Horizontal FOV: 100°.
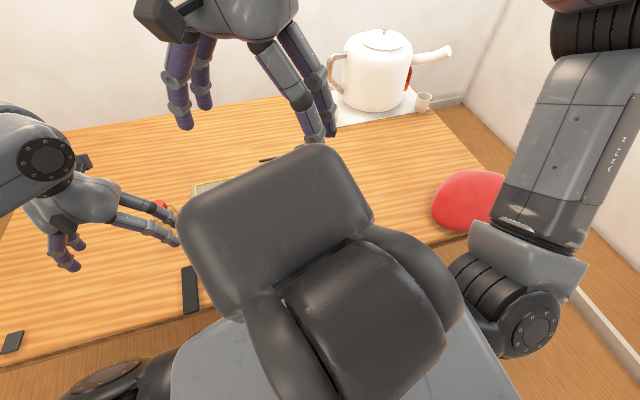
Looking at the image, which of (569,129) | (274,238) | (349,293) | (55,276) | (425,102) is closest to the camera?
(349,293)

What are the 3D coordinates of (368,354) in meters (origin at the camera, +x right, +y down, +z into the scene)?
(0.014, 0.045, 0.079)

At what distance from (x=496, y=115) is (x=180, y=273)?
2.52m

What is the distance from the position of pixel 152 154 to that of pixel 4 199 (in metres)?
0.94

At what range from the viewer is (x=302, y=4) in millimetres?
1590

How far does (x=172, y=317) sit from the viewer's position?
0.75 m

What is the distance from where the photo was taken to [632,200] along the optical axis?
1.52 m

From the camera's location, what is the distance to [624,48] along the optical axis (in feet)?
0.87

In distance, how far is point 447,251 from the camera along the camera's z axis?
165.0 centimetres

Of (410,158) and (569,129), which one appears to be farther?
(410,158)

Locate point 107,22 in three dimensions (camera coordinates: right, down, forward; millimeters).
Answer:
(-1097, -916, 1405)

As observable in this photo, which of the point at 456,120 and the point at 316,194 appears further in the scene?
the point at 456,120

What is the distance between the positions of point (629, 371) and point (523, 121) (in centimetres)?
158.0

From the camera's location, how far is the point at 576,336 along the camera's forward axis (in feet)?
4.49

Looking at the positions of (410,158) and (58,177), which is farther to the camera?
(410,158)

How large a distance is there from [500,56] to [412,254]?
264.8cm

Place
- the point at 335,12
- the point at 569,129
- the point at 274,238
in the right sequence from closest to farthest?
the point at 274,238 < the point at 569,129 < the point at 335,12

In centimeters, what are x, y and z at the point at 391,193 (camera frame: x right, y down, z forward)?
(25.8, -2.3, 98.1)

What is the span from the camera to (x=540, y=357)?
1.31 metres

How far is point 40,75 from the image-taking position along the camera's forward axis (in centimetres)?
149.8

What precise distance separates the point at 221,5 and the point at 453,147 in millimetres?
1115

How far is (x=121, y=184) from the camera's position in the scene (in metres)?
1.01

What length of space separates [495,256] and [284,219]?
1.058 feet
